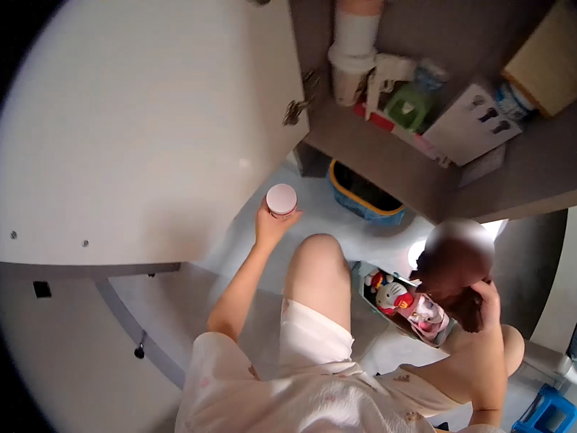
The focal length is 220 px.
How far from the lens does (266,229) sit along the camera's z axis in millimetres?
442

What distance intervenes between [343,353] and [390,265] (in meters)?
0.383

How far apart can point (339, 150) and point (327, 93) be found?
13.6 cm

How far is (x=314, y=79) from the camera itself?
0.328 m

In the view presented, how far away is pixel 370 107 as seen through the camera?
1.243ft

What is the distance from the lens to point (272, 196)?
41.0 centimetres

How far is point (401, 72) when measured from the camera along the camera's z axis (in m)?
0.279

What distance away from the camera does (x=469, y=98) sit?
21.1cm

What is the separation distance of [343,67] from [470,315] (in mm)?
436

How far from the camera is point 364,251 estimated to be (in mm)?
701

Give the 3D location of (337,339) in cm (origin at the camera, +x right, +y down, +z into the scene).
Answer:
(9.7, 25.9, 40.8)

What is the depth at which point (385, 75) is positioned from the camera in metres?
0.297

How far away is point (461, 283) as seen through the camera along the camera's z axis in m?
0.222

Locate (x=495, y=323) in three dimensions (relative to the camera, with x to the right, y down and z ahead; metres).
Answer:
(0.285, 0.153, 0.180)

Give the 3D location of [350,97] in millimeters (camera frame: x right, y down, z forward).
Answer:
(115, -239, 382)
